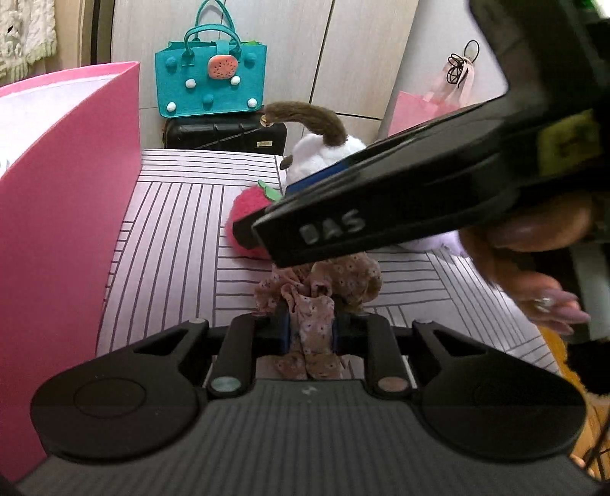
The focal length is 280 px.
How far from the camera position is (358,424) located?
4.8cm

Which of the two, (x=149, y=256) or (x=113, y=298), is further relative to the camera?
(x=149, y=256)

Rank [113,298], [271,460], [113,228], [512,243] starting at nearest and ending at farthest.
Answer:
[271,460] → [512,243] → [113,298] → [113,228]

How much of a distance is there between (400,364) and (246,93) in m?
0.793

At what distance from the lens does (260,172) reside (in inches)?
11.42

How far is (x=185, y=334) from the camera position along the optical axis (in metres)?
0.085

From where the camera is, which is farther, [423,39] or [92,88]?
[423,39]

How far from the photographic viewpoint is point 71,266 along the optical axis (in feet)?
0.323

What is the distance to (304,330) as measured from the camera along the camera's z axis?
0.121 metres

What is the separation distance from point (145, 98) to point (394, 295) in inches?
36.56

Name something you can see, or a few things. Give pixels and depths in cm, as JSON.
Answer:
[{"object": "striped table", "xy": [179, 237], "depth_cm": 19.6}]

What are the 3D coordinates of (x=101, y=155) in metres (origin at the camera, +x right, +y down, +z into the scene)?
(-0.126, -0.049, 0.136)

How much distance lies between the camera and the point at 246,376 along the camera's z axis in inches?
2.51

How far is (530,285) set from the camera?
0.087 meters

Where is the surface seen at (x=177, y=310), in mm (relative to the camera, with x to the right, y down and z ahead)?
(-77, 45, 152)

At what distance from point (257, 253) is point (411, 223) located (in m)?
0.143

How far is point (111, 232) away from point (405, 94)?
3.152 ft

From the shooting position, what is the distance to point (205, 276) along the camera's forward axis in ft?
0.580
